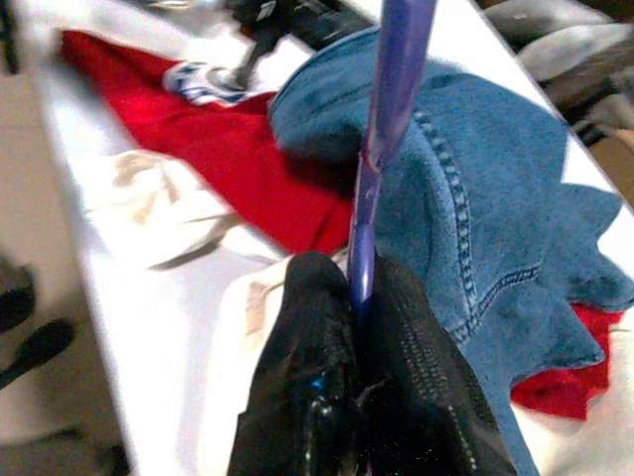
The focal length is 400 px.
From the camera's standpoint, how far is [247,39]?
0.262 meters

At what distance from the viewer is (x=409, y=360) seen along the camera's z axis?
0.060 metres

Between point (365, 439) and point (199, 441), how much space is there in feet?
0.536

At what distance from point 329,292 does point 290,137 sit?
0.161 m

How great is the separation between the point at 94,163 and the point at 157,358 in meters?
0.127

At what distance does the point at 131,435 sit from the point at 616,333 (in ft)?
1.011

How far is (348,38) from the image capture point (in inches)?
8.00

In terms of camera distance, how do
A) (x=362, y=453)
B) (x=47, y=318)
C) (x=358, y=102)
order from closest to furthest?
(x=362, y=453)
(x=358, y=102)
(x=47, y=318)

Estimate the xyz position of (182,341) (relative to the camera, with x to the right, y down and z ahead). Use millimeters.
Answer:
(-72, 57, 213)

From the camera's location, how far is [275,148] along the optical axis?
0.801ft

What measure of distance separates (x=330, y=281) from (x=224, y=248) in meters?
0.182

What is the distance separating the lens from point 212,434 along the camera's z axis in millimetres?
192

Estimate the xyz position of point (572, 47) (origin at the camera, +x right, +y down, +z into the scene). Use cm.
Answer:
(68.4, -50.4, 106.2)

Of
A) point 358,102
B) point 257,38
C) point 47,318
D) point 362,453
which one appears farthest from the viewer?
point 47,318

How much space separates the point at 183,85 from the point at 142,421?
208mm

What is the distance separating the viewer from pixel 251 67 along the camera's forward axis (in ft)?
0.908

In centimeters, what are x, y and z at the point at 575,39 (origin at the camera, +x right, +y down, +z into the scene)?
(69.0, -52.3, 106.0)

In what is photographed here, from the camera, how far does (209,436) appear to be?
0.632ft

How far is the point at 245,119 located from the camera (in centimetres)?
26.1

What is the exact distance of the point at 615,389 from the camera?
0.243 meters

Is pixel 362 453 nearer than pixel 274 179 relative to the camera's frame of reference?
Yes

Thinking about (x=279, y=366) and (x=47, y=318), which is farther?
(x=47, y=318)

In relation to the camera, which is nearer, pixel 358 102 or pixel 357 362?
pixel 357 362
